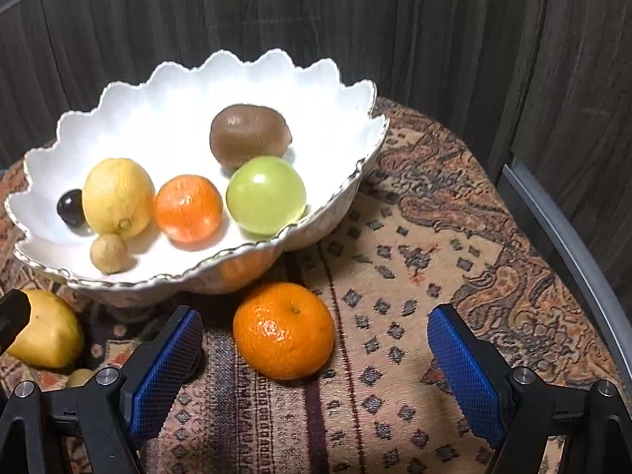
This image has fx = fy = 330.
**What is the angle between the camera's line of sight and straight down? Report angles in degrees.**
43 deg

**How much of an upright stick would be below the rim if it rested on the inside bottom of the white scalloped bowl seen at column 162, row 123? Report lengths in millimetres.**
61 mm

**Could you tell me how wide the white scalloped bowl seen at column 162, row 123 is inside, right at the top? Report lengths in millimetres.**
276 mm

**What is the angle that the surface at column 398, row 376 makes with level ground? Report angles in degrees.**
0 deg

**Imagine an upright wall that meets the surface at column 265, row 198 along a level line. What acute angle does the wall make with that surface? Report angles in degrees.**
40 deg

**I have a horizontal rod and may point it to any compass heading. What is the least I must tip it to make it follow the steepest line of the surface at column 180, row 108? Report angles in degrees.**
46 deg

